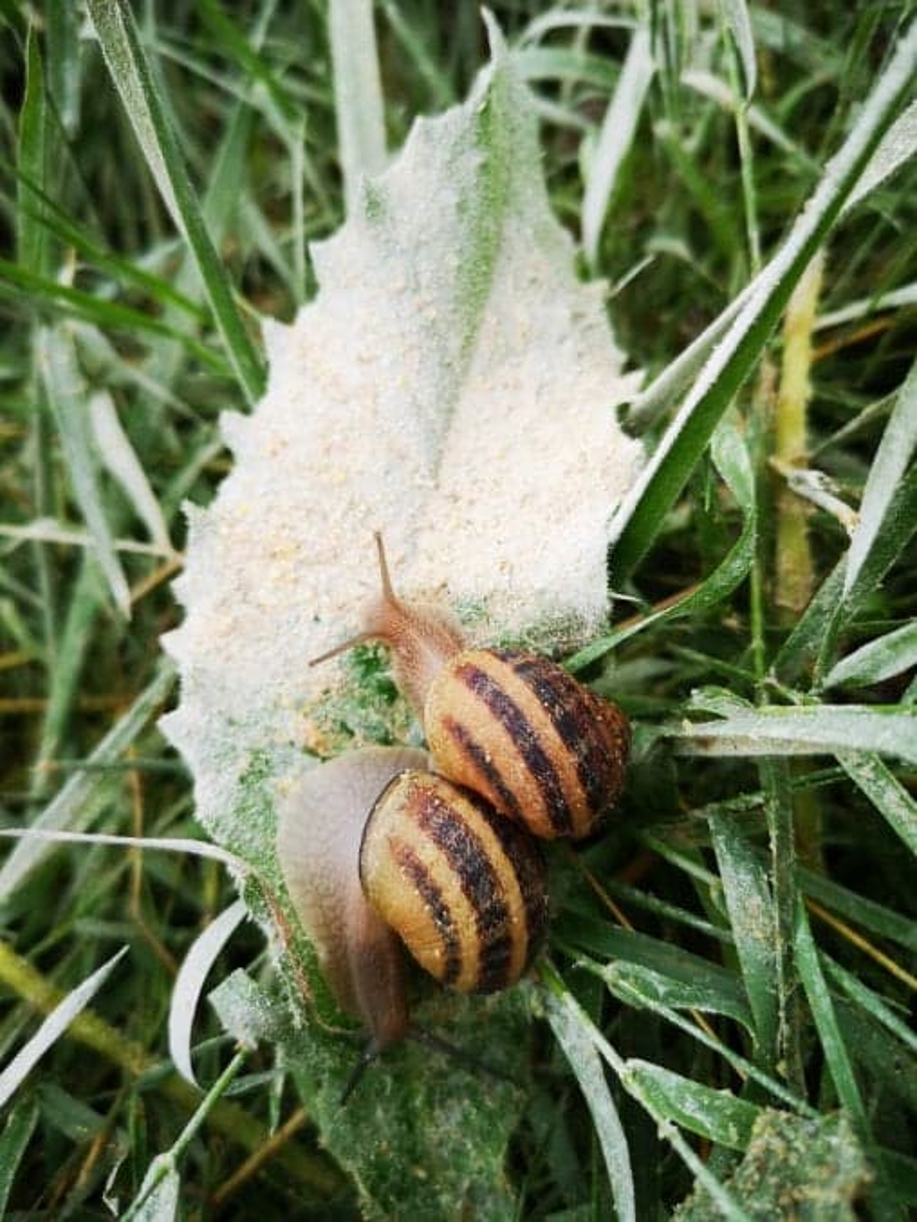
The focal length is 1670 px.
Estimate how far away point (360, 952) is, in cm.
21.9
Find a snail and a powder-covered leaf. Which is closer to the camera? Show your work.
Snail: pixel (408, 885), depth ~ 20.8 cm
Powder-covered leaf: pixel (463, 517), depth ~ 23.4 cm
Comparison: 20.8 < 23.4
Answer: snail
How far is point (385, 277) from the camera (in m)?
0.24
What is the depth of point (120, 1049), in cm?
24.2
